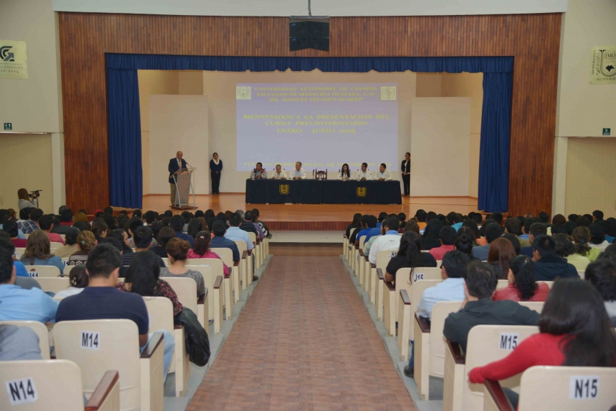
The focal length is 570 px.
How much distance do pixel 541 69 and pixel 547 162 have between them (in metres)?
1.65

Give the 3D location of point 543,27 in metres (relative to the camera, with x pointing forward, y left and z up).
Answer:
(10.09, -4.14, 3.12)

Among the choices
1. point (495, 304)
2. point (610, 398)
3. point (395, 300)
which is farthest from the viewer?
point (395, 300)

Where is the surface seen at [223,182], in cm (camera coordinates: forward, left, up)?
(1460, 215, 57)

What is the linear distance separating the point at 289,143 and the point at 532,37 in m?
5.82

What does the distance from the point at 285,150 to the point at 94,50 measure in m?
4.97

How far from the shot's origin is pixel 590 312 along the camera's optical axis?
1736mm

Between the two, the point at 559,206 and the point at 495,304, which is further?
the point at 559,206

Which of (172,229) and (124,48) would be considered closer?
(172,229)

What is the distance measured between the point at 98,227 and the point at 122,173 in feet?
19.8

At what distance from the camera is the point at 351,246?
7172mm

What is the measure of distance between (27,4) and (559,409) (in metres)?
10.6

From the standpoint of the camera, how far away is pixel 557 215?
6.41 meters

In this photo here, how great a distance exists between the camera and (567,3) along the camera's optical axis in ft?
32.6

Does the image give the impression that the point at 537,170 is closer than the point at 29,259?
No

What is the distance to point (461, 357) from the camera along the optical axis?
8.11 ft

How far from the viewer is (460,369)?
2465 mm

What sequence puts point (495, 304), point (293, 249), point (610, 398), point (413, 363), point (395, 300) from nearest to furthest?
1. point (610, 398)
2. point (495, 304)
3. point (413, 363)
4. point (395, 300)
5. point (293, 249)

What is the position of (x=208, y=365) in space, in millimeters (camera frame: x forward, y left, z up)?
(3689, 639, -1028)

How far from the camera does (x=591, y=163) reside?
34.0 ft

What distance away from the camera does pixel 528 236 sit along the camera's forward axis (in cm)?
599

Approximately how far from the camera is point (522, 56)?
1020 centimetres

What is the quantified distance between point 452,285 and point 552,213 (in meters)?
8.16
